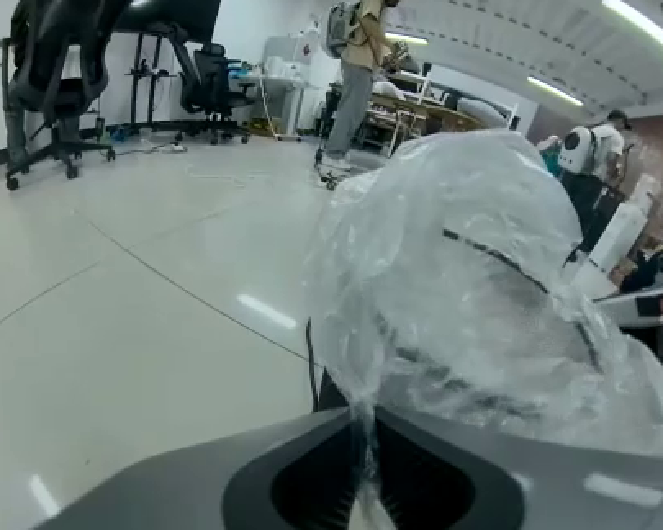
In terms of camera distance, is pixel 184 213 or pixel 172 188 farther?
pixel 172 188

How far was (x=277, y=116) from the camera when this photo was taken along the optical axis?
3415mm

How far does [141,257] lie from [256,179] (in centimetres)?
83.4

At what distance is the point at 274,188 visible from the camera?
3.843 ft

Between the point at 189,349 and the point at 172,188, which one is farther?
the point at 172,188

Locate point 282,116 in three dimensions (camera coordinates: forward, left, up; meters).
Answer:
(3.281, 0.726, 2.080)

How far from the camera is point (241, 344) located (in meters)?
0.402

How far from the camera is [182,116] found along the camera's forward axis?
260.5cm

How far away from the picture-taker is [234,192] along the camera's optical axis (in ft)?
3.382

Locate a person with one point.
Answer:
(374,54)

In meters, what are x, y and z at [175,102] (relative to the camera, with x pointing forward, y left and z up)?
(2.403, 1.796, 1.854)

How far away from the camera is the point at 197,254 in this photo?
598mm

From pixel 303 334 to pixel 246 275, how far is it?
0.698ft

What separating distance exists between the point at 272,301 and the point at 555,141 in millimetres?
4518

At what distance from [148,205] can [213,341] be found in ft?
2.278

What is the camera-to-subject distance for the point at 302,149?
2.604 m

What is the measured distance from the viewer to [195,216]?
0.773m

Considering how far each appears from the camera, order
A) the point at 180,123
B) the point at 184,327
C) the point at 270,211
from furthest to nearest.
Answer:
the point at 180,123, the point at 270,211, the point at 184,327
